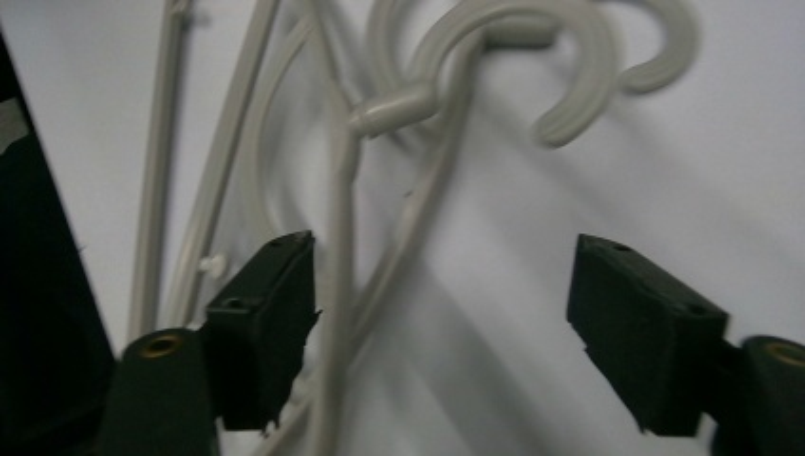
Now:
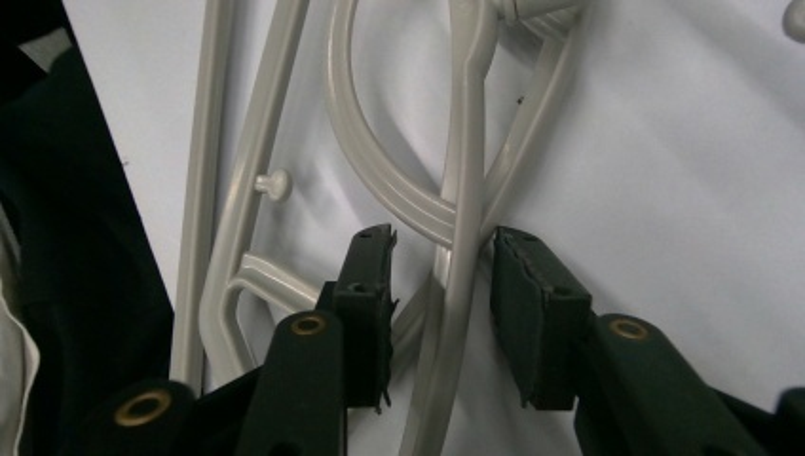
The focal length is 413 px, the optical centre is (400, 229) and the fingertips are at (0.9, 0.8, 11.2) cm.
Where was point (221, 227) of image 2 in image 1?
[166, 300]
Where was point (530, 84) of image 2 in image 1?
[416, 181]
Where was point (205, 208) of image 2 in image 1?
[149, 283]
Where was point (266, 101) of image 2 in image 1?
[210, 195]
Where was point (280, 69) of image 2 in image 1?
[221, 169]
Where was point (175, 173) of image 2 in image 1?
[128, 256]
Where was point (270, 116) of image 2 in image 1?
[213, 208]
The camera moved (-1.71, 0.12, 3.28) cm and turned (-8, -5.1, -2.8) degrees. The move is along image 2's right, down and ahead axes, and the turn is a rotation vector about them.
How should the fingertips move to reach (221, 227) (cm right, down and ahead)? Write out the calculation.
Match in image 1: (166, 300)
Lens distortion: small
Corrected for the turn = (166, 300) rotated by (8, 5.1, 2.8) degrees = (213, 230)
Disparity in x = 213 - 221 = -8 px, too small to triangulate
Estimated depth ~ 12.9 cm
Right of the camera = (x - centre x) * depth / focal length = (221 - 400) * 12.9 / 413 = -5.6 cm
Down from the camera = (y - centre y) * depth / focal length = (227 - 229) * 12.9 / 413 = -0.1 cm
From the fingertips = (right, down, depth) - fingertips = (-5.6, -0.1, 12.9) - (0.9, 0.8, 11.2) = (-6.5, -0.9, 1.7) cm
If I closed now, would that point be between the fingertips? no
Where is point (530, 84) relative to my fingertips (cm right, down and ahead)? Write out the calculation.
Match in image 1: (416, 181)
Lens distortion: small
Corrected for the turn = (416, 181) rotated by (8, 5.1, 2.8) degrees = (458, 122)
Disparity in x = 458 - 530 = -72 px
Pixels from centre = 458 - 400 = 58 px
Depth = (focal length * move right - pixels from centre * move ahead) / disparity = (413 * (-1.71) - 58 * 3.28) / (-72) = (-706.23 - 190.24) / (-72) = -896.47 / (-72) = 12.5 cm
Right of the camera = (x - centre x) * depth / focal length = (530 - 400) * 12.5 / 413 = 3.9 cm
Down from the camera = (y - centre y) * depth / focal length = (84 - 229) * 12.5 / 413 = -4.4 cm
From the fingertips = (right, down, depth) - fingertips = (3.9, -4.4, 12.5) - (0.9, 0.8, 11.2) = (3.0, -5.2, 1.3) cm
If I closed now, would that point be between the fingertips? no
